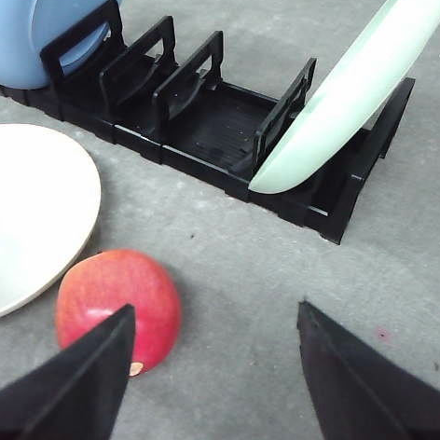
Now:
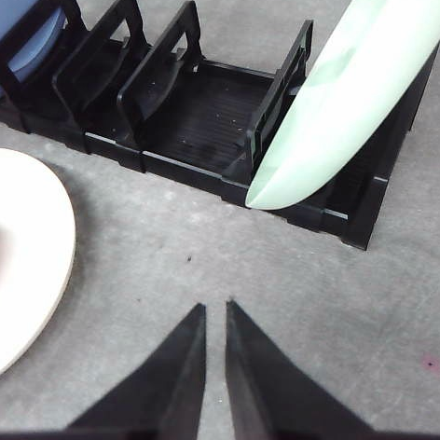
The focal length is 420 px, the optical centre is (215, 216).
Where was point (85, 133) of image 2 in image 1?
[114, 125]
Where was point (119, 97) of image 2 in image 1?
[155, 95]
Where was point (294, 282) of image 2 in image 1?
[278, 263]
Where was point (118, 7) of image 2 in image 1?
[158, 28]
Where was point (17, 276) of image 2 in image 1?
[40, 234]
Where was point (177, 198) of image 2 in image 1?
[187, 187]
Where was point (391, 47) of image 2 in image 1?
[371, 68]
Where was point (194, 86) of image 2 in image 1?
[210, 101]
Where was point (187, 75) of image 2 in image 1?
[206, 91]
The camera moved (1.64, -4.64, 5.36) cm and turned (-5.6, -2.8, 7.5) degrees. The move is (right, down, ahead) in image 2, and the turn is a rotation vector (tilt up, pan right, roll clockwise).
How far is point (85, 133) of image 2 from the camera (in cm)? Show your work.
Match in image 1: (114, 125)
Lens distortion: small
Without the rotation = (114, 125) rotated by (5.6, 2.8, -7.5) degrees = (119, 95)
Shift in y = 95 - 133 = -38 px
Pixels from centre = 95 - 216 = -121 px
Depth = (focal length × move down - pixels from centre × move ahead) / shift = (420 × (-4.64) - (-121) × 5.36) / (-38) = (-1948.8 - (-648.56)) / (-38) = -1300.24 / (-38) = 34.2 cm
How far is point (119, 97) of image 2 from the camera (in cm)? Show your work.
Match in image 1: (155, 95)
Lens distortion: small
Without the rotation = (155, 95) rotated by (5.6, 2.8, -7.5) degrees = (156, 58)
Shift in y = 58 - 97 = -39 px
Pixels from centre = 58 - 216 = -158 px
Depth = (focal length × move down - pixels from centre × move ahead) / shift = (420 × (-4.64) - (-158) × 5.36) / (-39) = (-1948.8 - (-846.88)) / (-39) = -1101.92 / (-39) = 28.3 cm
